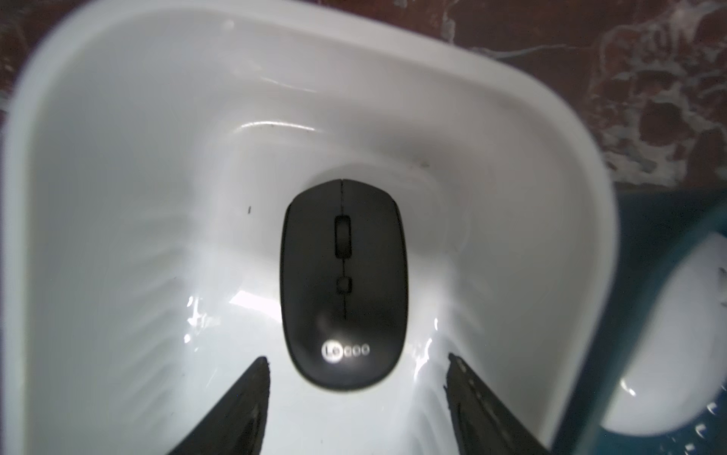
**Across, is the black mouse bigger than 10 cm? True or false?**
false

